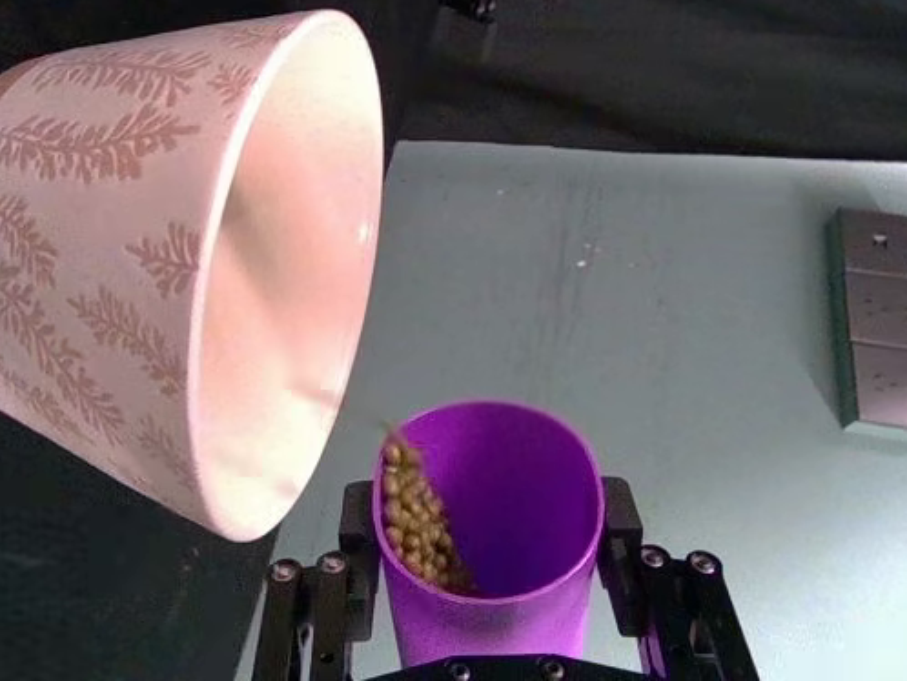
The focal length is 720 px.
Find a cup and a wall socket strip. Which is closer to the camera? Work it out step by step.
Cup: pixel (152, 208), depth ≈ 13.1 cm
Wall socket strip: pixel (884, 343), depth ≈ 76.3 cm
Depths: 13.1 < 76.3
Answer: cup
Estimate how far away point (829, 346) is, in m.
0.800
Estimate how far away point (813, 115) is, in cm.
85.0
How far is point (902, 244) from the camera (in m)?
0.822
